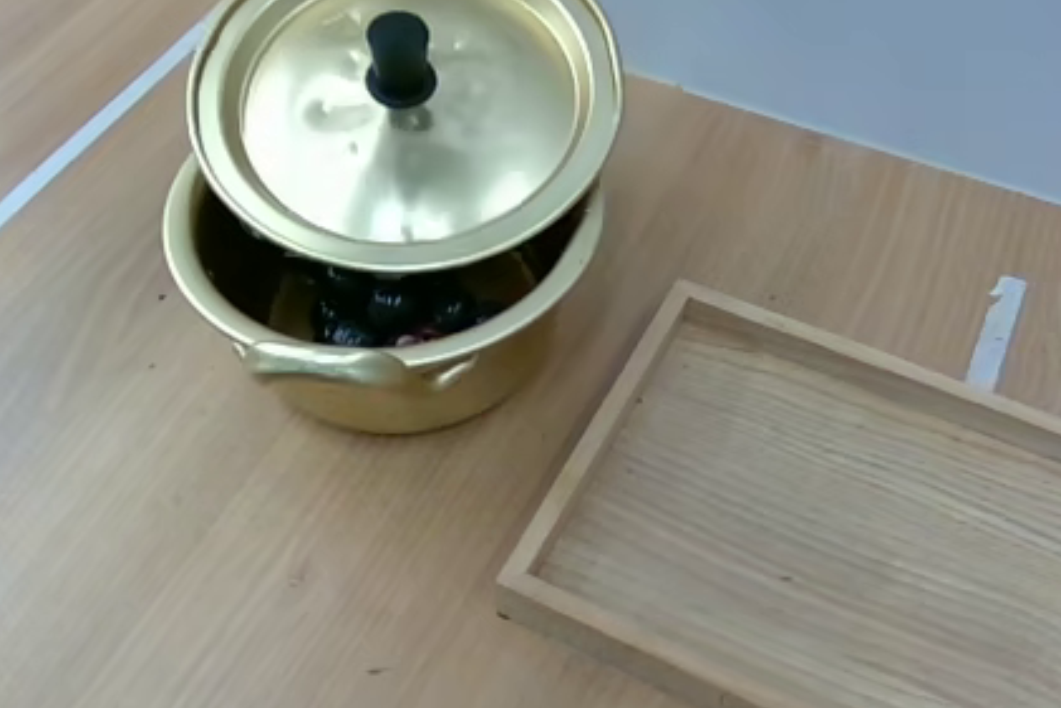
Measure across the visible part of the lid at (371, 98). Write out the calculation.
True size: about 16.1 cm
Endpoints: (190, 98), (621, 98)
Apparent size = 621 - 190 = 431 px
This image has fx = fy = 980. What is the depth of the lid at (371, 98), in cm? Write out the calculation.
Depth = focal length * true size / apparent size = 980 * 16.1 / 431 = 36.6 cm
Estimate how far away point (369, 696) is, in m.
0.34
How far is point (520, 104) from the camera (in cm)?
36.7
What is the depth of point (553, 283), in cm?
34.9
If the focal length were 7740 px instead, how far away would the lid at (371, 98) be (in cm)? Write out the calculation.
Depth = focal length * true size / apparent size = 7740 * 16.1 / 431 = 289.1 cm
